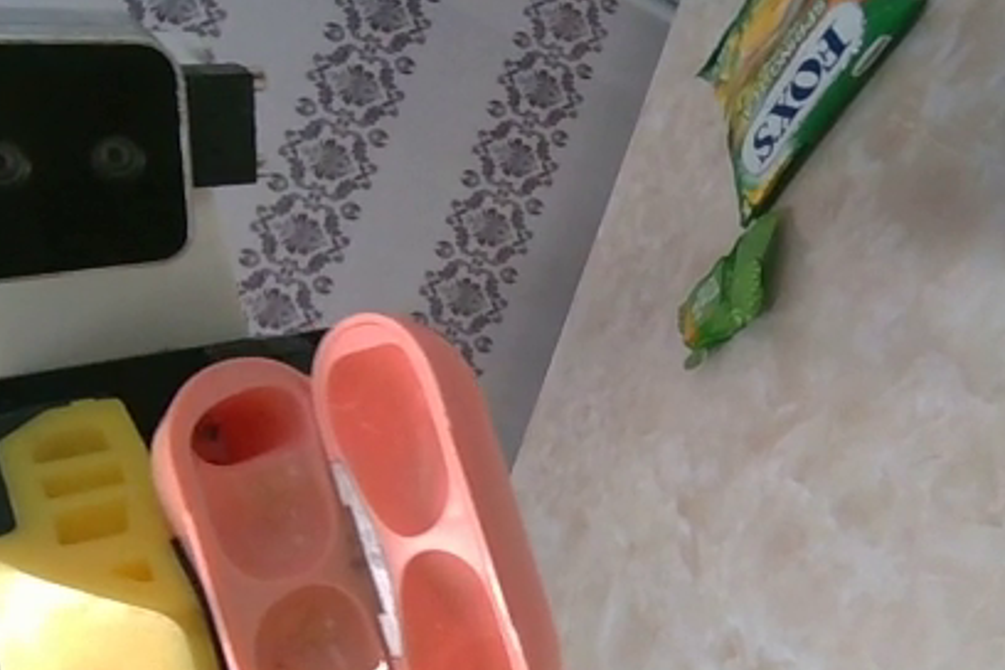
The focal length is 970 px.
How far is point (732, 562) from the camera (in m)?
0.433
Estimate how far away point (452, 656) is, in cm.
12.6
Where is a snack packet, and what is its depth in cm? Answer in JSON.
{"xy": [725, 299], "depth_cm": 48.1}
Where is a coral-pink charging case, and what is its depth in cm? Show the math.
Pixel: (343, 479)
Edge pixels: (211, 607), (518, 516)
Span in pixels = √((518 - 211)² + (607 - 516)²) = 320 px
True span ≈ 4.0 cm
Distance = focal length × true span / span in pixels = 970 × 4.0 / 320 = 12.1 cm
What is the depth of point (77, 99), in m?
0.162
